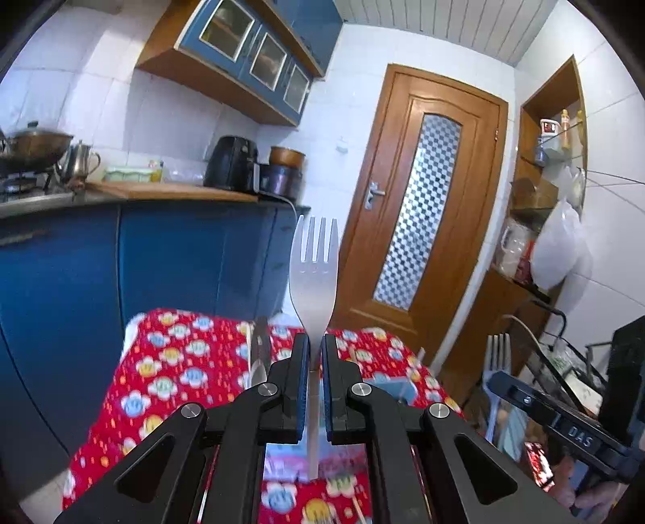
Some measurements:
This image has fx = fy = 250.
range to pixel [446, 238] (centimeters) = 138.3
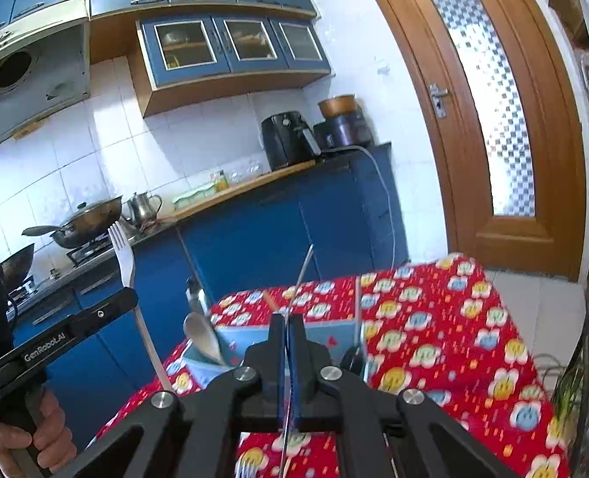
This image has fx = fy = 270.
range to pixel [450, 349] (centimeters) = 27.1
